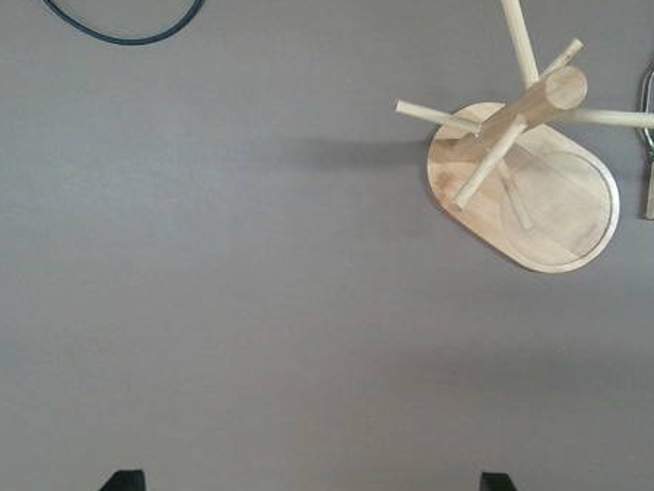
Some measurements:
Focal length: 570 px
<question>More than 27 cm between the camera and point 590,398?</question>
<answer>yes</answer>
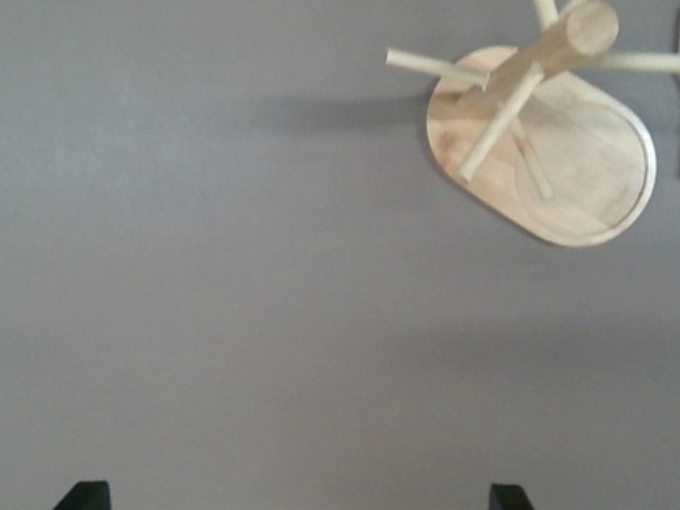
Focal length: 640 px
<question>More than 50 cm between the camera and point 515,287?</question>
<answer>yes</answer>
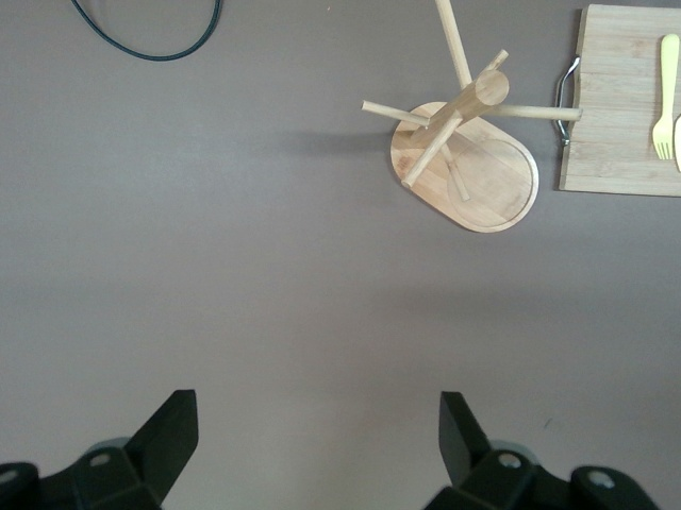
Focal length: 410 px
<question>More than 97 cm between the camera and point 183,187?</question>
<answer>no</answer>
